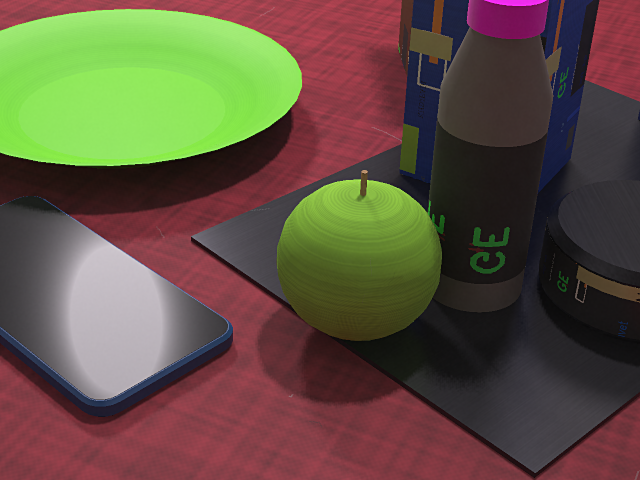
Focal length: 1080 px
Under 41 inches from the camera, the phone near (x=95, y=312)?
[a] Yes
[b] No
[a] Yes
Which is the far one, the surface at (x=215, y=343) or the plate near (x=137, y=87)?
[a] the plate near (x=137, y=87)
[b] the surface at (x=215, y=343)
[a] the plate near (x=137, y=87)
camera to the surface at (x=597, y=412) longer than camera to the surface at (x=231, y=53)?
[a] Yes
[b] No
[b] No
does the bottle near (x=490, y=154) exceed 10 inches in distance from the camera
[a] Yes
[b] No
[a] Yes
